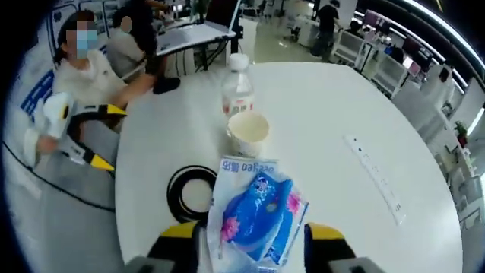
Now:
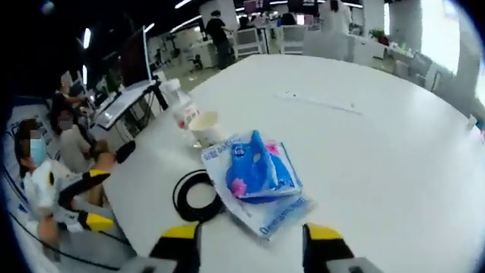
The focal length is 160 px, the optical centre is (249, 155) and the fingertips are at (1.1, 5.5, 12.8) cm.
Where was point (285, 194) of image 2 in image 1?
[265, 262]
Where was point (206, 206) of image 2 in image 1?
[196, 211]
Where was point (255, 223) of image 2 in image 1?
[219, 266]
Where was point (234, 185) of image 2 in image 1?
[226, 223]
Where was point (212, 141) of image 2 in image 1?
[243, 151]
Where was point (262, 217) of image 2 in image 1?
[230, 264]
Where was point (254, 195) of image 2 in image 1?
[236, 246]
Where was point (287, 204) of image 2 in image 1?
[258, 268]
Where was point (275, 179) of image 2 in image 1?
[269, 244]
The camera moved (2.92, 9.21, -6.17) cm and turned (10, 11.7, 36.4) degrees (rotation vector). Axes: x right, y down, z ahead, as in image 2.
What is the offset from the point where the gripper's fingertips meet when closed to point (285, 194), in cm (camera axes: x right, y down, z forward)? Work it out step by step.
In image 1: (265, 262)
Lens distortion: too large to triangulate
Estimated depth ~ 23.5 cm
Right of the camera ~ 5.4 cm
Down from the camera ~ 6.0 cm
Offset = (right, down, depth) - fingertips = (5.4, 6.0, 23.5) - (1.1, 5.5, 12.8) = (4.3, 0.5, 10.7) cm
Between the fingers? no
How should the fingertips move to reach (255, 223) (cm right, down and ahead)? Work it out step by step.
In image 1: (219, 266)
Lens distortion: too large to triangulate
Estimated depth ~ 20.9 cm
Right of the camera ~ 0.8 cm
Down from the camera ~ 9.7 cm
Offset = (right, down, depth) - fingertips = (0.8, 9.7, 20.9) - (1.1, 5.5, 12.8) = (-0.3, 4.2, 8.1) cm
Between the fingers? no
